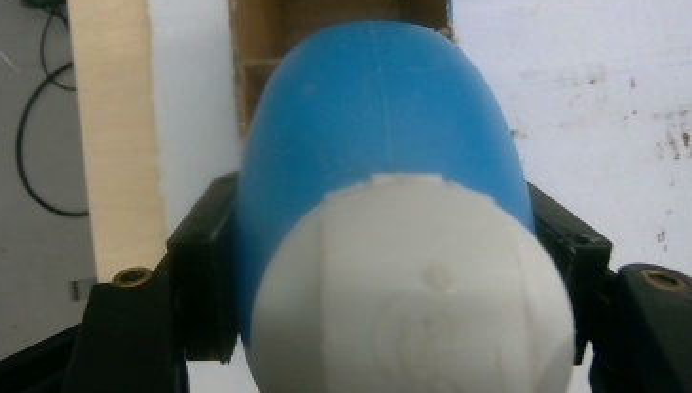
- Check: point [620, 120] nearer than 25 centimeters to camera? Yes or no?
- No.
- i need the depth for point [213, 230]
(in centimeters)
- Approximately 7.6 centimeters.
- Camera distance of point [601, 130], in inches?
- Approximately 13.3 inches.
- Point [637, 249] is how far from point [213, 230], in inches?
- Approximately 14.6 inches.
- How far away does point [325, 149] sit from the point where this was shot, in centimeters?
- Approximately 7.2 centimeters.
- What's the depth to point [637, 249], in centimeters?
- Approximately 34.0 centimeters.
